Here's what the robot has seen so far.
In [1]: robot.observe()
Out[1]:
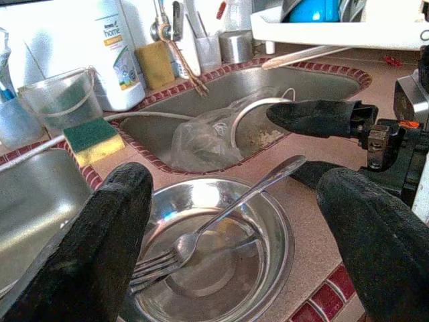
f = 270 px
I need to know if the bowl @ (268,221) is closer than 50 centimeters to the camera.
Yes
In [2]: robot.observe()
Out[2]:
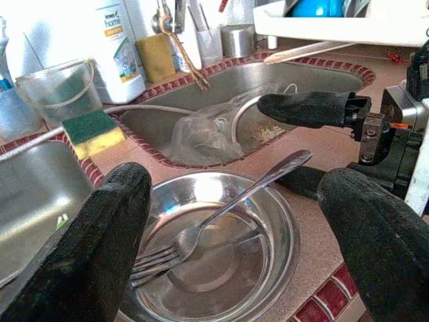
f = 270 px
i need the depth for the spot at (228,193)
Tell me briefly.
Looks like 23.7 centimeters.
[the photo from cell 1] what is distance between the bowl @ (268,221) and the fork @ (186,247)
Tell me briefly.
Roughly 7.0 centimeters.
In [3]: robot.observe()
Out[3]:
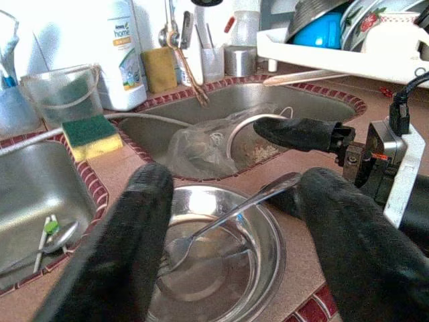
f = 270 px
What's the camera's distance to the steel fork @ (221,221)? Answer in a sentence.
It's roughly 22.9 centimeters from the lens.
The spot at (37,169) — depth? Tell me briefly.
46.4 centimeters.
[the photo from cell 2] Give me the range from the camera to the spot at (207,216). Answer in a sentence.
It's 23.3 centimeters away.
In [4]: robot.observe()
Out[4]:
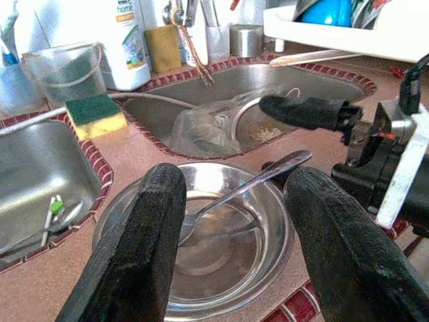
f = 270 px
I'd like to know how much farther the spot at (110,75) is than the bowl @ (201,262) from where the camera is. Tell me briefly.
by 29.6 centimeters
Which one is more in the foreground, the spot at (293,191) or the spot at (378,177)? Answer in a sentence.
That would be the spot at (293,191).
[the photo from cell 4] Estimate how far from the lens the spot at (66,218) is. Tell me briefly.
44.9 centimeters from the camera.
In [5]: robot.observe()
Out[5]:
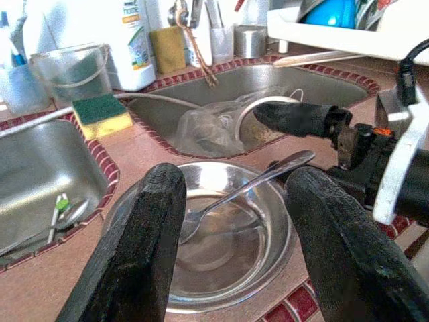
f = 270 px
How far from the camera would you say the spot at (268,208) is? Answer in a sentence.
That's 22.7 centimeters.
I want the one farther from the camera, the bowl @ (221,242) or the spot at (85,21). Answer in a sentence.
The spot at (85,21), it's more distant.
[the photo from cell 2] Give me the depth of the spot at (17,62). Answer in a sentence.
I'd estimate 46.8 centimeters.
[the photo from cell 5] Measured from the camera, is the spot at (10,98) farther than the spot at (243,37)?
No
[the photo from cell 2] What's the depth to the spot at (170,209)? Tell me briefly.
Around 23.3 centimeters.
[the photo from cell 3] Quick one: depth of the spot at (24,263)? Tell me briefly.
41.7 centimeters from the camera.
